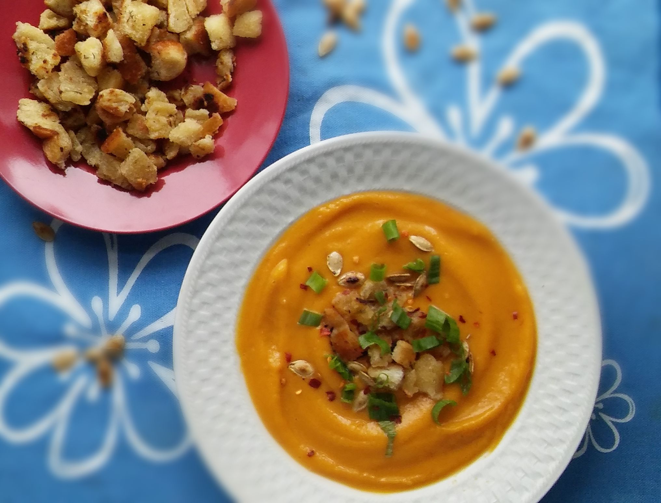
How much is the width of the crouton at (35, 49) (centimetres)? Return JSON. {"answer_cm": 2.1}
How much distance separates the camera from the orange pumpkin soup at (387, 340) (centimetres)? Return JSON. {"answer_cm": 26.9}
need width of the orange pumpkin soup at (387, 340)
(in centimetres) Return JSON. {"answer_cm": 16.0}
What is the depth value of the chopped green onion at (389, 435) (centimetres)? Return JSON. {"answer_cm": 26.1}
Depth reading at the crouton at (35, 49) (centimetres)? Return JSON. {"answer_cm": 26.4}
